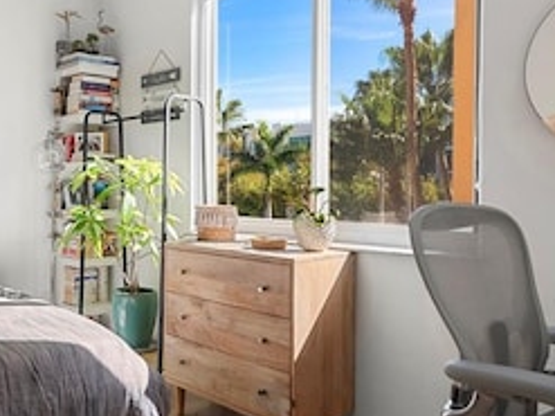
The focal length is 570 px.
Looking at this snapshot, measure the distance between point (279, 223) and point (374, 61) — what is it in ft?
2.91

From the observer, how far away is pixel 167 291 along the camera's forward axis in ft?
9.08

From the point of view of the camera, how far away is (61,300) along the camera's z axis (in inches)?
136

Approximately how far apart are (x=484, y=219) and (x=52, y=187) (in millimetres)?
2658

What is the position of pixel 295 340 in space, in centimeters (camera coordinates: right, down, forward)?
(3, 51, 233)

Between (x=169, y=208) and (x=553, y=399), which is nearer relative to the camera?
(x=553, y=399)

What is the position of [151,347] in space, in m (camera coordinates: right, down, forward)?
(-0.76, 0.82, 3.34)

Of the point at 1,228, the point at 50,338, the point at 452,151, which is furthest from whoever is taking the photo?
the point at 1,228

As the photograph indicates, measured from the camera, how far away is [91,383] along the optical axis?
1.91 metres

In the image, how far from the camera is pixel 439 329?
8.01ft

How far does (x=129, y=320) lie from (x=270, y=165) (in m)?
1.19

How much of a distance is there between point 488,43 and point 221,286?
1.36 metres

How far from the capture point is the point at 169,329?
2776 mm

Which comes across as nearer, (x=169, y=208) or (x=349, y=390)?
(x=349, y=390)

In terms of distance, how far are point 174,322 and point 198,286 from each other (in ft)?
0.90

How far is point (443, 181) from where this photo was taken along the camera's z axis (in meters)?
2.55

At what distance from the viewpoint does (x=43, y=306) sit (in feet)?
7.87

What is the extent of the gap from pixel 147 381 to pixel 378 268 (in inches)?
41.9

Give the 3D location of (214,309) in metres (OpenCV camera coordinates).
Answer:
(-0.30, 0.44, 2.57)

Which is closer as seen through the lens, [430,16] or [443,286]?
[443,286]

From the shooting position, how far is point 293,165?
2.94 meters

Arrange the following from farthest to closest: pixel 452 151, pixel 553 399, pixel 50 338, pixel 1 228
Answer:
1. pixel 1 228
2. pixel 452 151
3. pixel 50 338
4. pixel 553 399

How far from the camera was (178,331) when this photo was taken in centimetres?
273
